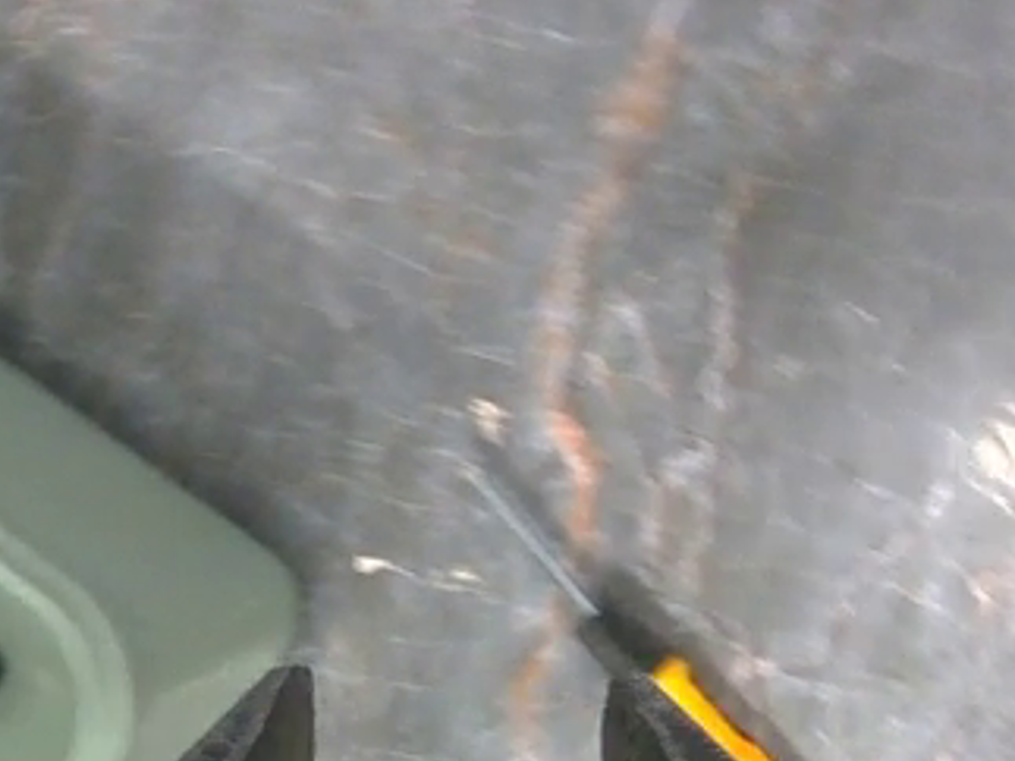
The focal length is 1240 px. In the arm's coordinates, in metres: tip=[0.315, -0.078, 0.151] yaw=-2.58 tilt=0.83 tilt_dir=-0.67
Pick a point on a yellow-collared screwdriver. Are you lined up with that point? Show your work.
Yellow-collared screwdriver: pixel (614, 649)
Spot straight below the gripper: (666, 567)
Error right in the image ~ -0.011 m
Error up in the image ~ -0.019 m
Image right, in the arm's axes = (cos(yaw), sin(yaw)) = (cos(-2.58), sin(-2.58)) = (-0.846, -0.533)
Image up, in the arm's axes = (-sin(yaw), cos(yaw)) = (0.533, -0.846)
Move = error right * image right + error up * image up = -0.011 * (-0.846, -0.533) + (-0.019) * (0.533, -0.846) = (-0.001, 0.022) m
Goal = tip + move = (0.315, -0.078) + (-0.001, 0.022) = (0.314, -0.056) m
Distance to move = sqrt((-0.001)**2 + 0.022**2) = 0.022 m
Lined up (within 0.02 m)? 0.022 >= 0.02, so no
